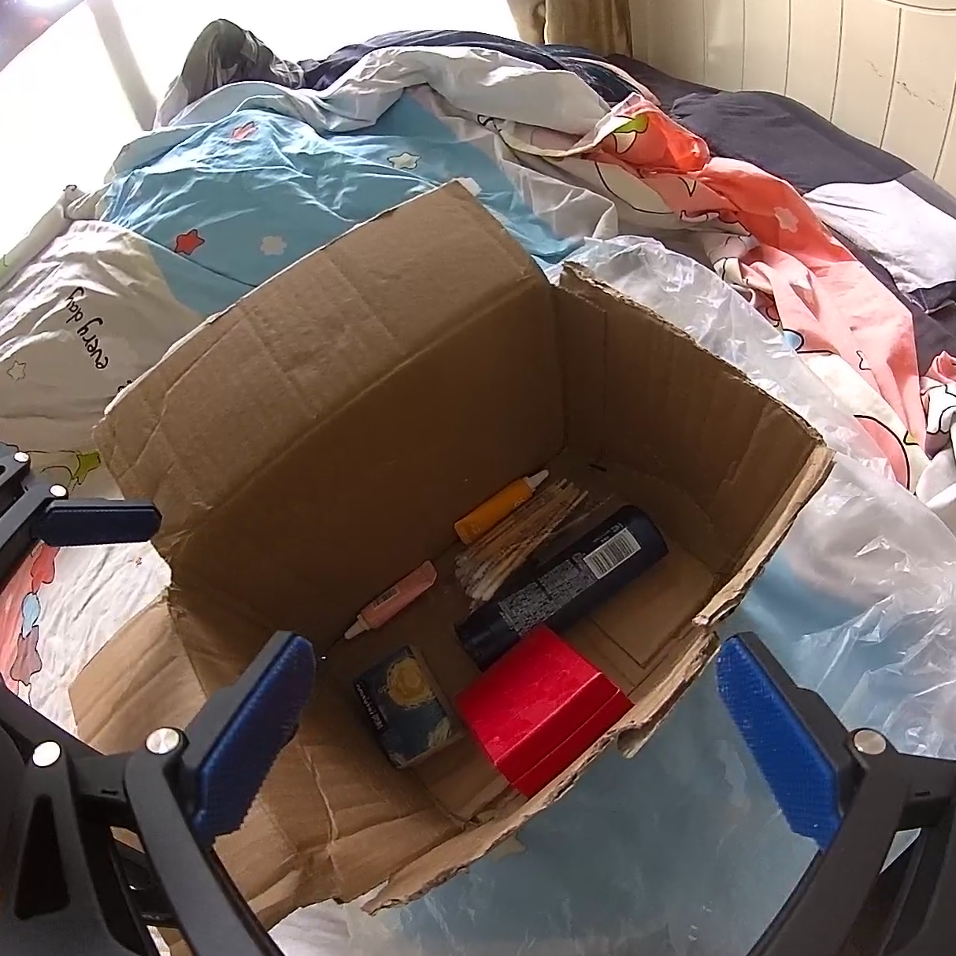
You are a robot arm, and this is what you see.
Suppose the image is mirrored so that its top and bottom trade places. Is the dark bottle seen at (628,542) then on the right or left side?
Right.
Would pulling the cardboard box seen at (313,442) to the right bring it closer to the centre of the photo?
Yes.
If the photo were mistakenly rotated 180 degrees and then flipped top-to-bottom, which side of centre would the cardboard box seen at (313,442) be on, right or left?
Right.
Which way should the wrist camera pan, right or left, to push the dark bottle seen at (628,542) out of the image soonest?
Left.
